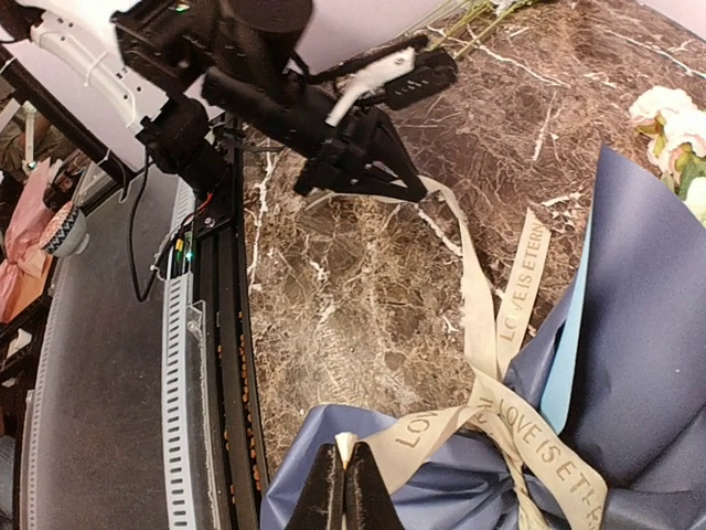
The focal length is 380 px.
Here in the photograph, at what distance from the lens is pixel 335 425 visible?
0.21 m

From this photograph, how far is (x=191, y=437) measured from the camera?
32.3 cm

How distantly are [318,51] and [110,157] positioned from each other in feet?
1.47

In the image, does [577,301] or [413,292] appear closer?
[577,301]

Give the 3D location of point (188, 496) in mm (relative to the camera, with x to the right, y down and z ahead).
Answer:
(-146, 217, 291)

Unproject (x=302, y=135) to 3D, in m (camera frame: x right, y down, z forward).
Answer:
(-0.030, -0.097, 0.270)

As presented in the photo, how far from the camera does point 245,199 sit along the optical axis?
18.65 inches

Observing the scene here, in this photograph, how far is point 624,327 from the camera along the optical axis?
0.457 feet

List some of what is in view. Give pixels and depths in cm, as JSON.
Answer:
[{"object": "paper", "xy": [650, 331], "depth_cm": 12.5}]

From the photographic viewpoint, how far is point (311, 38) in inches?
21.93

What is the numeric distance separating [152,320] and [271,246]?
7.33 inches

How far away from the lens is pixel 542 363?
0.610 ft

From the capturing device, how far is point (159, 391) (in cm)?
36.9

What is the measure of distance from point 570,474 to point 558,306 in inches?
3.84

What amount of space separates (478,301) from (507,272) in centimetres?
3.5

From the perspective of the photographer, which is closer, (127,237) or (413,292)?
(413,292)

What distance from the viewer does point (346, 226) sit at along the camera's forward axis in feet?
1.24

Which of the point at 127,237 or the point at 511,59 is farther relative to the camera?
the point at 127,237
